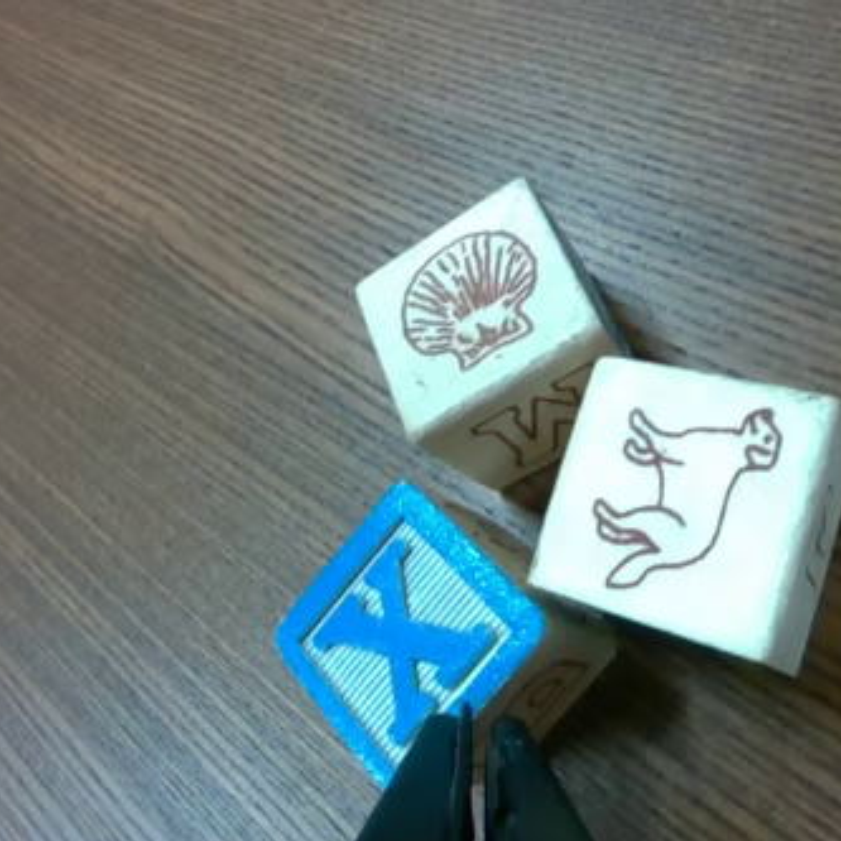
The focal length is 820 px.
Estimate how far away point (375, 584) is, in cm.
10.7
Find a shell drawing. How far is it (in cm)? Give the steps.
Location: (465, 319)
Edge pixels: (408, 335), (535, 263)
Apparent size = √((535 − 408)² + (335 − 263)²) = 146 px
True size ≈ 2.0 cm
Distance = focal length × true size / apparent size = 820 × 2.0 / 146 = 11.2 cm
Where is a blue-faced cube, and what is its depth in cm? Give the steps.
Location: (415, 635)
Edge pixels: (353, 752), (504, 568)
Apparent size = √((504 − 353)² + (752 − 568)²) = 238 px
True size ≈ 3.0 cm
Distance = focal length × true size / apparent size = 820 × 3.0 / 238 = 10.3 cm
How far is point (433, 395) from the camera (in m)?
0.111
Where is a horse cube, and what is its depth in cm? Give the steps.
Location: (695, 508)
Edge pixels: (662, 627), (732, 379)
Apparent size = √((732 − 662)² + (627 − 379)²) = 258 px
True size ≈ 2.9 cm
Distance = focal length × true size / apparent size = 820 × 2.9 / 258 = 9.2 cm
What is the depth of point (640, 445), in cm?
9.7
